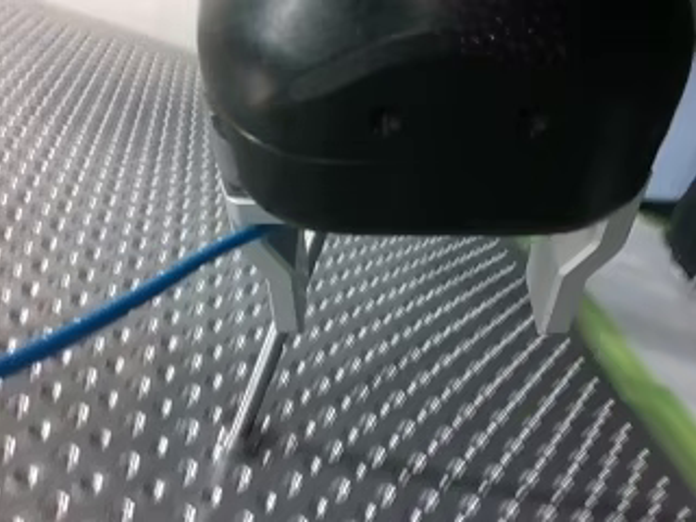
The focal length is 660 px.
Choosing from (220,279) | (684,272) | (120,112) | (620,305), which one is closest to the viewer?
(220,279)

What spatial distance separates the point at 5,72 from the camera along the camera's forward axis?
0.485 metres

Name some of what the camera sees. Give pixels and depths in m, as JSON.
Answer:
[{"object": "thin post", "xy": [262, 383], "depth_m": 0.246}]

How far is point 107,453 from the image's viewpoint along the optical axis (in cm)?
23.3

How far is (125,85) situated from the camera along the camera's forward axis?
1.817 feet

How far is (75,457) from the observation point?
227mm

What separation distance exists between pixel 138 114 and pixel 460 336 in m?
0.299

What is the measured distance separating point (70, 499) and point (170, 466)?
3.5cm

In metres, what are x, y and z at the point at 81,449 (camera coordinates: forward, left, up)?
(0.231, 0.092, -0.065)

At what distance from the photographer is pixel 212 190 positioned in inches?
17.49

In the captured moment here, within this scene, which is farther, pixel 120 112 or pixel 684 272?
pixel 684 272

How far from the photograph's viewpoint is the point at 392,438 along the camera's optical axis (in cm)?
29.5

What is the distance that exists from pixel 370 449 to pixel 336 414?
0.023 meters

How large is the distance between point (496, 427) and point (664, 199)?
725mm

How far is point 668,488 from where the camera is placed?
34.0 cm

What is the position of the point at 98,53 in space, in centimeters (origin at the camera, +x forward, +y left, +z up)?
(60.2, 22.0, 18.3)

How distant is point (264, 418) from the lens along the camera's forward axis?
27.6 centimetres

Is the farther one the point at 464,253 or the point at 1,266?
the point at 464,253
